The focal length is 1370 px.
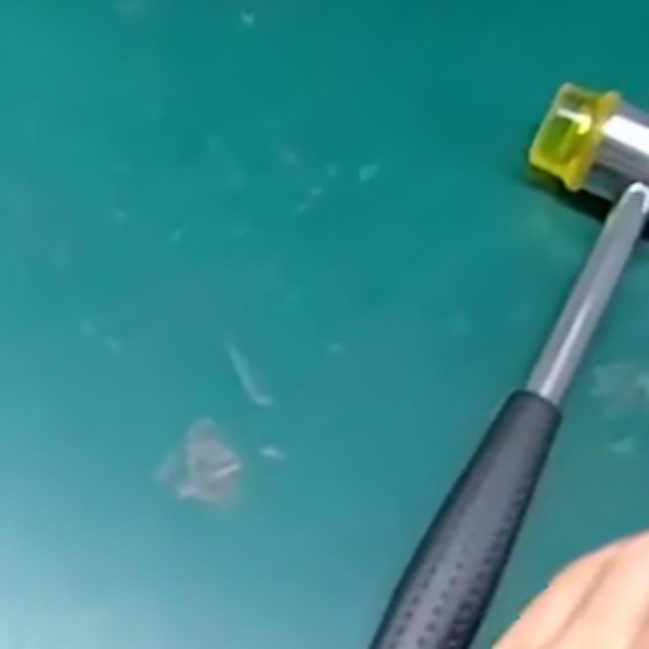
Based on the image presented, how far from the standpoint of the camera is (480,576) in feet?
1.289

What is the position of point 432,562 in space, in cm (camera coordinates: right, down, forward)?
(3.0, 6.7, 39.4)

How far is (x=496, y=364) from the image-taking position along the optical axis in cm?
44.2

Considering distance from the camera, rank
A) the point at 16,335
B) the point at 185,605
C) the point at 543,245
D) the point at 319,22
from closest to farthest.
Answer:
the point at 185,605 → the point at 16,335 → the point at 543,245 → the point at 319,22

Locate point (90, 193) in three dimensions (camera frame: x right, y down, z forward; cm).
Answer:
(-8.2, -4.6, 47.4)

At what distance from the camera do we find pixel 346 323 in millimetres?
454

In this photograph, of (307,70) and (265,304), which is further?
(307,70)

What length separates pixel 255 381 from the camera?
1.442 ft

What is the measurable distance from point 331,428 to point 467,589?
0.222 feet

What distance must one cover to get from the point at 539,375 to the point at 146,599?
139mm

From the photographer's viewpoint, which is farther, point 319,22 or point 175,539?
point 319,22

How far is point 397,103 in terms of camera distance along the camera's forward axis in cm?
51.9

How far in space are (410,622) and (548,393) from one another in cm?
8.8

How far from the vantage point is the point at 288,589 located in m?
0.396

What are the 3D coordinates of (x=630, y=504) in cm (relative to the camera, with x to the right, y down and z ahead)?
(9.1, 5.4, 42.4)

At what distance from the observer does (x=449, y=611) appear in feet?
1.263

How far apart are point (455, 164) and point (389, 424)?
12.2cm

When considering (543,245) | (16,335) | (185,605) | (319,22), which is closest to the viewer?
(185,605)

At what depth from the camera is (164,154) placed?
487 mm

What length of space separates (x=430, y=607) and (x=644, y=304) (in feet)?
0.475

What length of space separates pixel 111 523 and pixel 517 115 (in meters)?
0.222

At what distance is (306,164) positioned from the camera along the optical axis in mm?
490

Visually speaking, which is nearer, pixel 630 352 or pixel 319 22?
pixel 630 352
